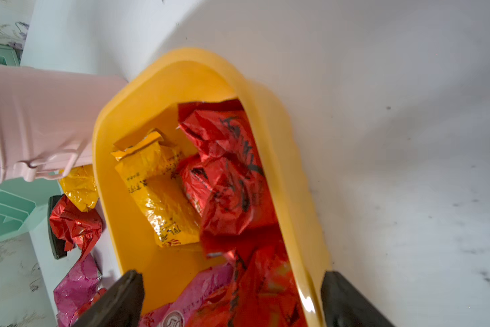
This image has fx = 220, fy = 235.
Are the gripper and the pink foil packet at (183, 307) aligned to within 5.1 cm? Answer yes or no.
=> no
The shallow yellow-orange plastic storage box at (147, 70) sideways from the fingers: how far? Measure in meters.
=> 0.05 m to the left
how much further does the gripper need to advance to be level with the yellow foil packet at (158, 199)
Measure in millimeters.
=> 74 mm
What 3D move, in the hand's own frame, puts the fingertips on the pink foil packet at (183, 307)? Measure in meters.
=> 0.03 m to the left, 0.07 m down, 0.03 m forward
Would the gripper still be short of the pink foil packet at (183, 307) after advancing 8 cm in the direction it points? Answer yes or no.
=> no
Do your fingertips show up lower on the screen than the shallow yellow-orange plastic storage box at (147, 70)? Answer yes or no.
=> yes
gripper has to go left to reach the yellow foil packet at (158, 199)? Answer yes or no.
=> yes
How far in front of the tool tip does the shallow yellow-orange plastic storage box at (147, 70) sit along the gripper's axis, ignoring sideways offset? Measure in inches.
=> 3 in
